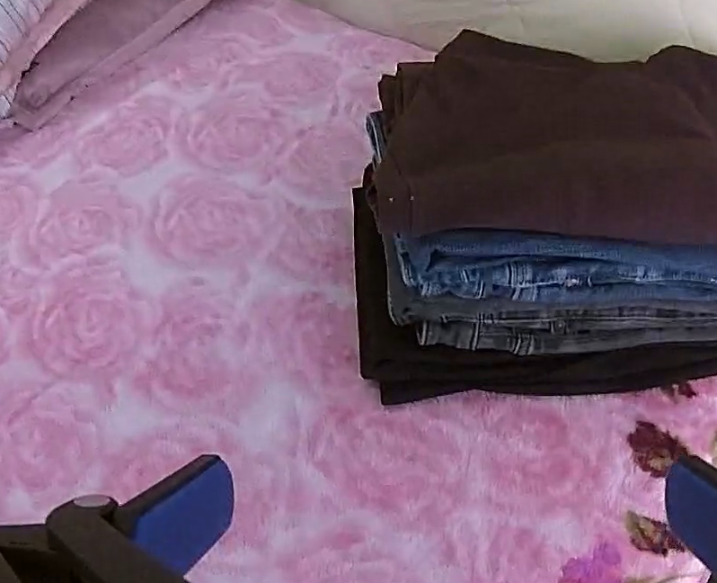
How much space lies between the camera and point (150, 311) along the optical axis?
0.589m

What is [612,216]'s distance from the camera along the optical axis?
44.9cm

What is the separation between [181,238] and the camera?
644mm

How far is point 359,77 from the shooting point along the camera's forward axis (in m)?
0.812

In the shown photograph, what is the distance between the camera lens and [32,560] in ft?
0.292

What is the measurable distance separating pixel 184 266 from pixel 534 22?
1.665 feet

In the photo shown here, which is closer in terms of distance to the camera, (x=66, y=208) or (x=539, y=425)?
(x=539, y=425)

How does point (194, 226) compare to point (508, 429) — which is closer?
point (508, 429)

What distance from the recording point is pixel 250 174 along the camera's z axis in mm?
698

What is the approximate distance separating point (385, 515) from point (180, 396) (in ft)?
0.645

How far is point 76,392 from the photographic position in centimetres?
53.8

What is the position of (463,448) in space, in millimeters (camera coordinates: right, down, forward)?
(76, 117, 483)

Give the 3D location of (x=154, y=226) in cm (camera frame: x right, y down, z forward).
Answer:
(-21.0, -6.7, 66.0)

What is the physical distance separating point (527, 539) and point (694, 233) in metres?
0.258

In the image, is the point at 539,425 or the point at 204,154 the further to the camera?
the point at 204,154

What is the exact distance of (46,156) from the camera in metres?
0.749

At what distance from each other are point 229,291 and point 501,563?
0.332 metres

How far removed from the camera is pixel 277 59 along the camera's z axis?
33.63 inches

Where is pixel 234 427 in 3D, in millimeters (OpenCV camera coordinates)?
(-99, 105, 510)

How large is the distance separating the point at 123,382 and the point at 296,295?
17.1 cm

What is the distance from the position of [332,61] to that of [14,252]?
0.464 meters
